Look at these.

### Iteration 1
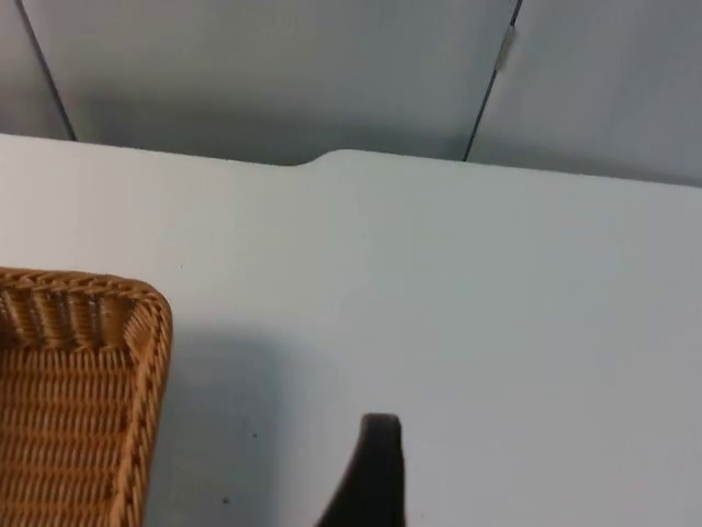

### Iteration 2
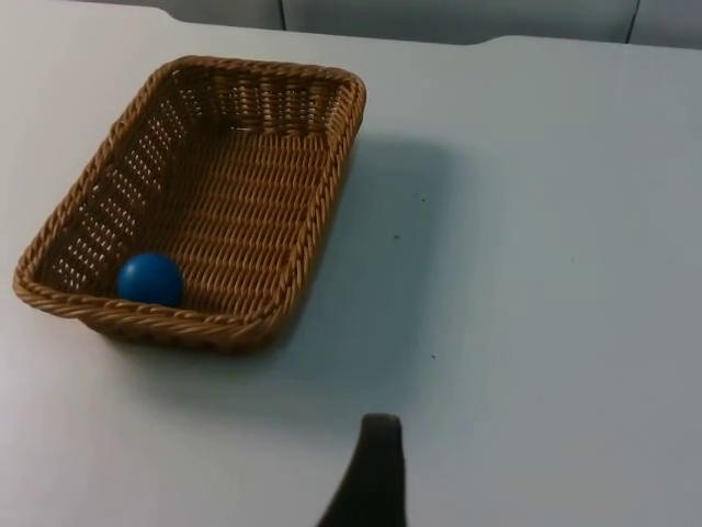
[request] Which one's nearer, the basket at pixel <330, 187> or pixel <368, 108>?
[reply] The basket at pixel <330, 187>.
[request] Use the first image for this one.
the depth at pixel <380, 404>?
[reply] Roughly 51.5 centimeters.
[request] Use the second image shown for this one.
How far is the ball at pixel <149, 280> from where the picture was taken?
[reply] Roughly 47.3 centimeters.
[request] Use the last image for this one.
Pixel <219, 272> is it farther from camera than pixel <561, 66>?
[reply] No.
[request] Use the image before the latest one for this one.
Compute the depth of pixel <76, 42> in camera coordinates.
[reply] Roughly 59.1 centimeters.
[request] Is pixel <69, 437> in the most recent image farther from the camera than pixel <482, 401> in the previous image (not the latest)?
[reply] No.
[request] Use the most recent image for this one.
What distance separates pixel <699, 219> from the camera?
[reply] Roughly 53.5 centimeters.
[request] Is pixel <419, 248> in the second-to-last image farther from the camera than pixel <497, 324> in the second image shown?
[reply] Yes.
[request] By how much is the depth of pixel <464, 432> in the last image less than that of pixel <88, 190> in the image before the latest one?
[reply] 16.6 centimeters.
